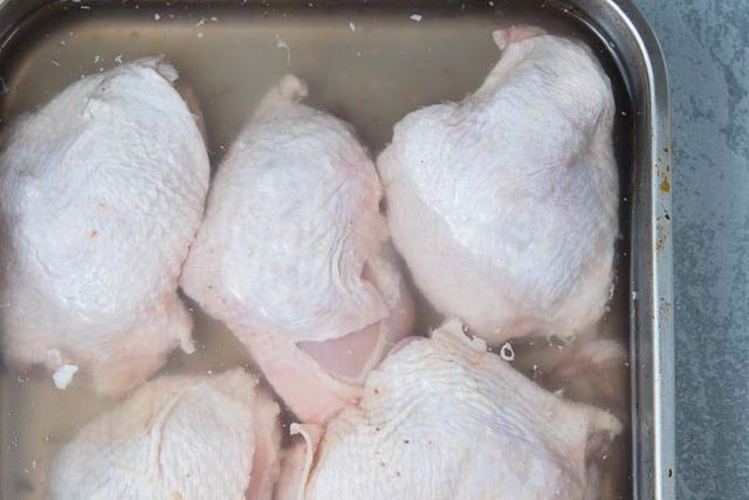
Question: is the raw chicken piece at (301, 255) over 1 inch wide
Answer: yep

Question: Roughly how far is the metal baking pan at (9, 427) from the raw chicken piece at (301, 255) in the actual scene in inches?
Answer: approximately 4.9 inches

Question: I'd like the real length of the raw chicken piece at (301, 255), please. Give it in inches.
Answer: approximately 4.7 inches

